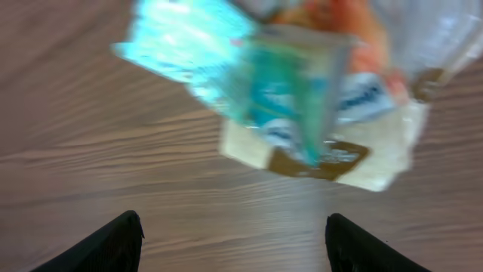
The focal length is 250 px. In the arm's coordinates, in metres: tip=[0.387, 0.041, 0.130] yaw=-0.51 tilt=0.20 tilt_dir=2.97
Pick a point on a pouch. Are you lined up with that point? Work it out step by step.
Pouch: pixel (331, 154)
Where the gripper would land: (268, 103)
Error right in the image ~ 0.054 m
Error up in the image ~ -0.028 m
Image right, in the arm's axes = (cos(yaw), sin(yaw)) = (cos(-0.51), sin(-0.51)) = (0.873, -0.488)
Image up, in the arm's axes = (-sin(yaw), cos(yaw)) = (0.488, 0.873)
Move = error right * image right + error up * image up = 0.054 * (0.873, -0.488) + (-0.028) * (0.488, 0.873) = (0.033, -0.051) m
Goal = tip + move = (0.387, 0.041) + (0.033, -0.051) = (0.420, -0.010) m
Length of the move = sqrt(0.033**2 + (-0.051)**2) = 0.061 m
Lined up (within 0.02 m)? 0.061 >= 0.02, so no
